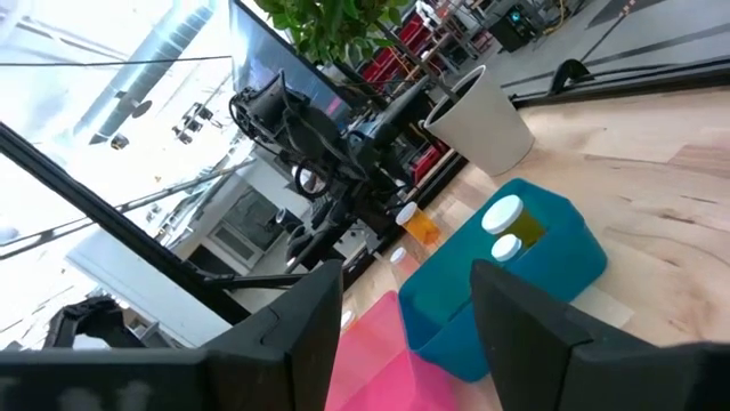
What is the distance between the camera and the spot at pixel <144, 31>? I need it in centimetres. Write numbers in words.
three hundred seventy-seven centimetres
Camera distance of the spot at pixel <165, 131>? I need it in centimetres. Write numbers in words.
four hundred centimetres
Is the spot at pixel <140, 282> less than 200 centimetres away from where the picture was taken? Yes or no?
no
Could you estimate how far the spot at pixel <655, 185> is from the camera? I need it in centimetres. Write numbers in words.
thirty-three centimetres
Estimate depth: the spot at pixel <50, 37>. I need it in centimetres. Write numbers in words.
three hundred thirty-two centimetres
